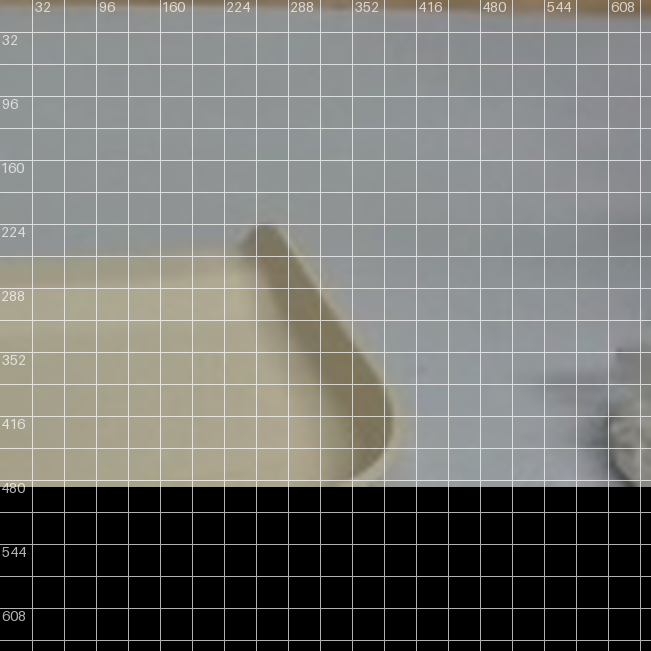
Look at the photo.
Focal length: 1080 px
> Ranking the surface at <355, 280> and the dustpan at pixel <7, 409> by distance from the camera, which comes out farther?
The surface at <355, 280>
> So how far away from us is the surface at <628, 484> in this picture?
10.7 in
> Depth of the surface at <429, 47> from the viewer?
18.6 in
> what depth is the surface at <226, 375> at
10.3 in
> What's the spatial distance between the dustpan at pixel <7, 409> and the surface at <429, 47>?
11.4 in
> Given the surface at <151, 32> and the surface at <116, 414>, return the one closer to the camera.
The surface at <116, 414>
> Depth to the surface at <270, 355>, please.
10.7 in
